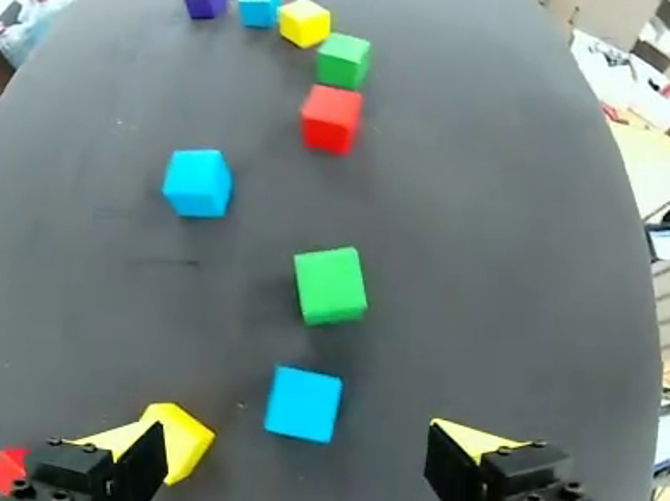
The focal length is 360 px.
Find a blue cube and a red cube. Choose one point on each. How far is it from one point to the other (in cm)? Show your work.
Blue cube: pixel (304, 404), depth ≈ 15.7 cm
Red cube: pixel (11, 470), depth ≈ 15.3 cm
Offset across the image ≈ 19.2 cm
Depth offset = 15.7 - 15.3 = 0.4 cm
Total distance = √(offset across the image² + depth offset²) = √(19.2² + 0.4²) = 19.2 cm
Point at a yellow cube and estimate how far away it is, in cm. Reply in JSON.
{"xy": [177, 440], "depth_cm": 15.9}
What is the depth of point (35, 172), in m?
0.246
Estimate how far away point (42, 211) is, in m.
0.234
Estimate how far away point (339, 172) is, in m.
0.219
